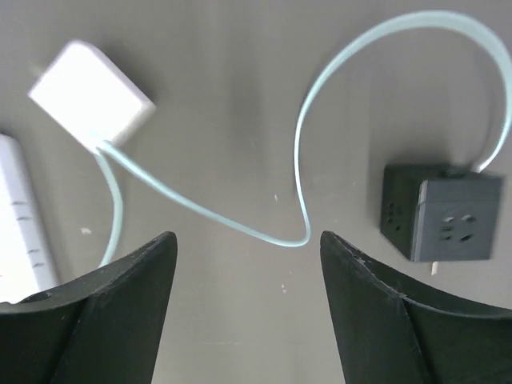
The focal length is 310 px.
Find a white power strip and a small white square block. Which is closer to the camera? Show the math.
White power strip: pixel (27, 270), depth ≈ 25.0 cm
Small white square block: pixel (82, 90), depth ≈ 20.8 cm
Depths: 20.8 < 25.0
Closer to the camera: small white square block
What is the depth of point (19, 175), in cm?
25.2
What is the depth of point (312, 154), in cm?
25.2
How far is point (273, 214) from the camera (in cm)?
26.6
